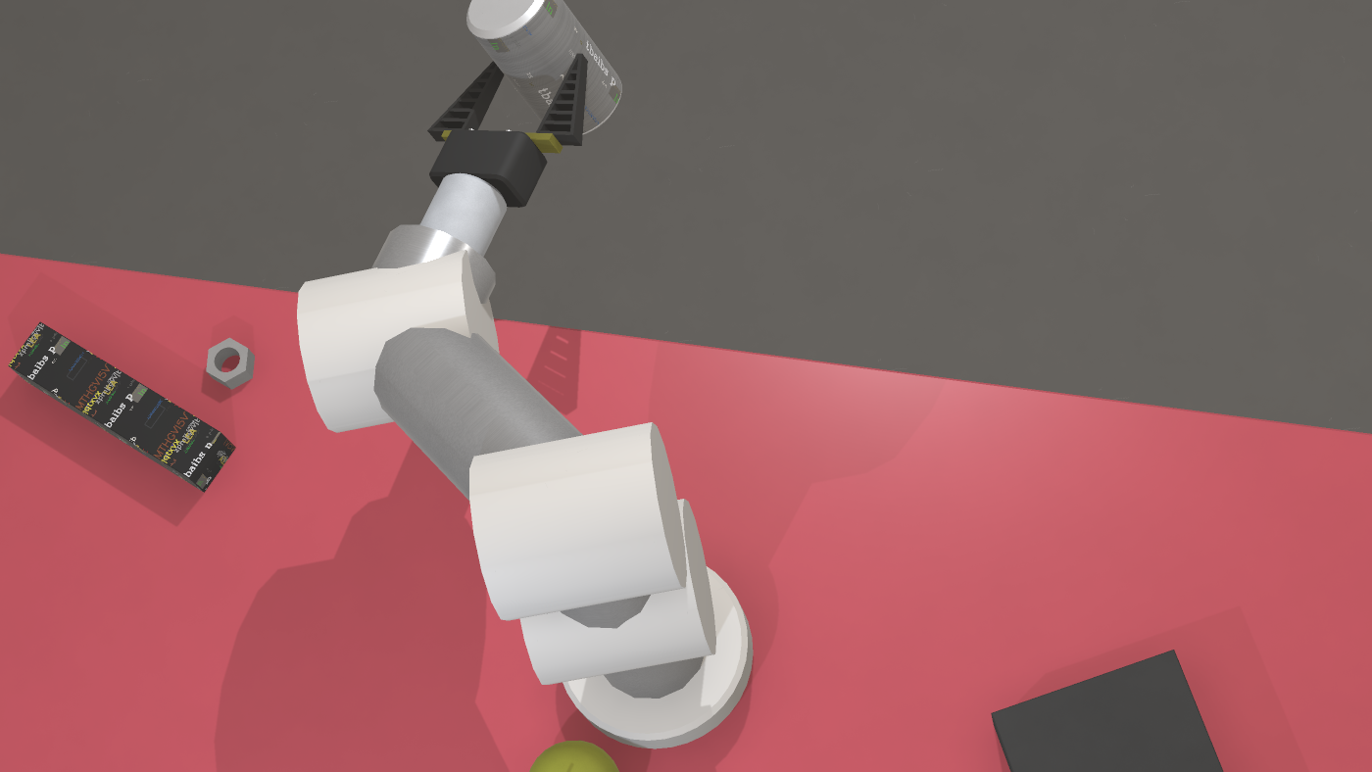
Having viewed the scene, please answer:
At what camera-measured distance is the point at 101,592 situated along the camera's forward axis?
1908 millimetres

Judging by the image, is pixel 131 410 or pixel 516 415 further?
pixel 131 410

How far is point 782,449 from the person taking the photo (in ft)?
6.10

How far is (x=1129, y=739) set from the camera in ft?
5.59

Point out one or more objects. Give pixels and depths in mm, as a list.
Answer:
- box (122, 407): 1918 mm
- can (544, 53): 1780 mm

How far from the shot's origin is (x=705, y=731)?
1.78m

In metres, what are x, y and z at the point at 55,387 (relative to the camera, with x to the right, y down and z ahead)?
(-0.486, 0.001, 1.934)

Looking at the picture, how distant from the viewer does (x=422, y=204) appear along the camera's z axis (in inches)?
111.56

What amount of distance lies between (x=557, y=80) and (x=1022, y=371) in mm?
981

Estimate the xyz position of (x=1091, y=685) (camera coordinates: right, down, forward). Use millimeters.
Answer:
(278, 205, 1720)

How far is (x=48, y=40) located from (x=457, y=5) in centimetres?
50.1

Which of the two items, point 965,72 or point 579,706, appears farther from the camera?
point 965,72

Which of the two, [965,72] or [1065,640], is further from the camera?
[965,72]

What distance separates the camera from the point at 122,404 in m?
1.92

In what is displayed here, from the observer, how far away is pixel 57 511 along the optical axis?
193.7 centimetres

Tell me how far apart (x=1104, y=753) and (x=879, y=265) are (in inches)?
42.78

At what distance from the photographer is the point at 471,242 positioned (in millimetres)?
1734

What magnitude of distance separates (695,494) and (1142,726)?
37.2 cm
